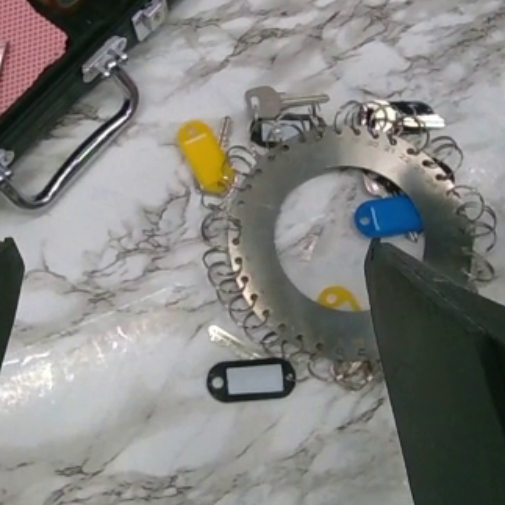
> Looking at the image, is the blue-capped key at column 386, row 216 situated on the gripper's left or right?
Right!
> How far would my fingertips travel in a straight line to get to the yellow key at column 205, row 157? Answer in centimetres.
Roughly 22.6 centimeters.
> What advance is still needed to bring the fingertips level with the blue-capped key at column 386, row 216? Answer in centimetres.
About 13.3 centimeters along the axis.
